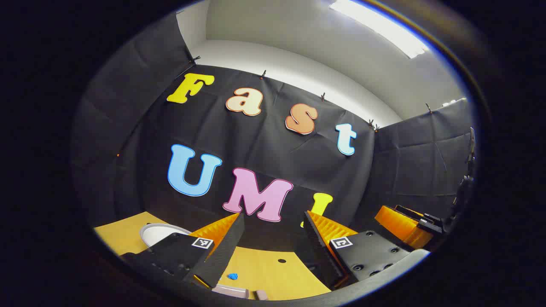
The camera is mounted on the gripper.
[request] How far back from the lens is the spot at (253, 143) (meters)? Digits only.
[reply] 0.665
[request] How far back from the lens is the spot at (233, 116) (meters)? Digits only.
[reply] 0.666
[request] How far back from the lens is the spot at (362, 174) (meters)? Digits only.
[reply] 0.747
[request] How far back from the lens is the spot at (309, 133) (meters)? Digits only.
[reply] 0.723
